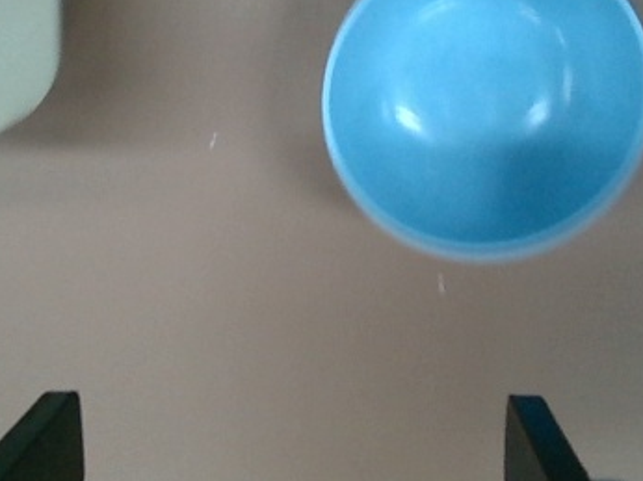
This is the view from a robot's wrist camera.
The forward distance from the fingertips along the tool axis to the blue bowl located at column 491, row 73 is 17.1 cm.
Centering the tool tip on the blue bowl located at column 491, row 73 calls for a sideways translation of 7.9 cm to the right.
